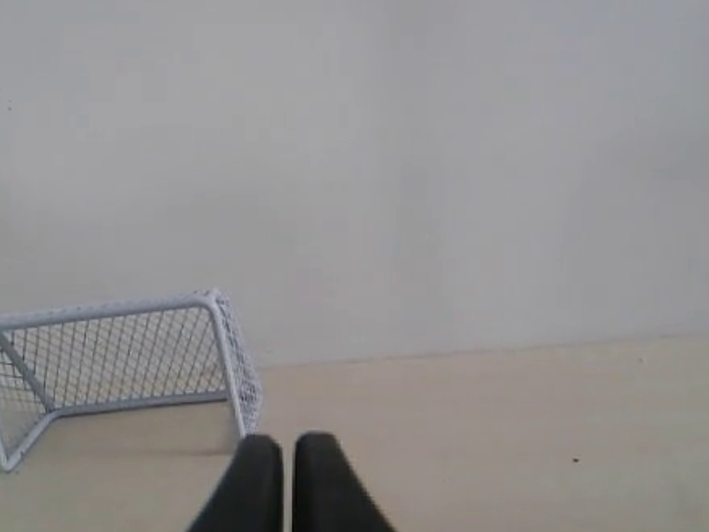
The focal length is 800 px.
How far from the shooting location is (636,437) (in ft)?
1.822

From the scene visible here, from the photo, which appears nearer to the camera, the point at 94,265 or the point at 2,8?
the point at 2,8

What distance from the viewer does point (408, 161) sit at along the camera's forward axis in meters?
0.662

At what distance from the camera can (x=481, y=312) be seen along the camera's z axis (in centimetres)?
69.9

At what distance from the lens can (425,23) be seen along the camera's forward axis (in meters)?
0.625

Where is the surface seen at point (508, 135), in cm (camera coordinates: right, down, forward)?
(12.1, -10.3, 64.7)

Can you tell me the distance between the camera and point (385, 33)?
2.070 feet

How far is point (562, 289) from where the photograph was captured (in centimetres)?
68.4

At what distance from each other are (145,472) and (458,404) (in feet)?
0.808

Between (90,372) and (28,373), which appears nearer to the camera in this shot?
(28,373)

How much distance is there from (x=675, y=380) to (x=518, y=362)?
12.0 centimetres

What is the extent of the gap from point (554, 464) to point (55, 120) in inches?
19.32

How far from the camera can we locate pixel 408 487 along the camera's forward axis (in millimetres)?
532

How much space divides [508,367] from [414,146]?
0.200 metres

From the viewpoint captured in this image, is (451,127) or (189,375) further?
(189,375)

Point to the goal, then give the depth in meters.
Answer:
(101, 375), 0.736 meters

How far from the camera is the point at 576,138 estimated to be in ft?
2.108

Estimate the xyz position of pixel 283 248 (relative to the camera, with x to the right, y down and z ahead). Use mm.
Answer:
(-63, -15, 700)
